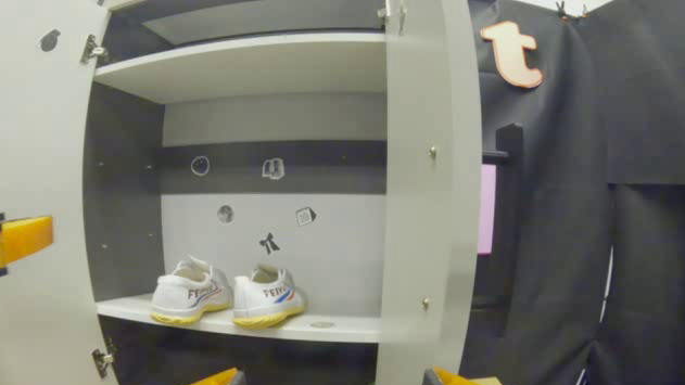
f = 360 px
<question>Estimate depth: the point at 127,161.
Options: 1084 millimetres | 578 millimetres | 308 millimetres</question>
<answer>578 millimetres</answer>
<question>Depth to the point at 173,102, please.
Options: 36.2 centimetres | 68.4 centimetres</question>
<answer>68.4 centimetres</answer>
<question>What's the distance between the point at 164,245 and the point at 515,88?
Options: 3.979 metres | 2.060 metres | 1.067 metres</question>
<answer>1.067 metres</answer>
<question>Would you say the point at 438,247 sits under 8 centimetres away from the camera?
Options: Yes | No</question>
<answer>No</answer>
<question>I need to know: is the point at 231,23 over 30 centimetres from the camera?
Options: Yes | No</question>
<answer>Yes</answer>
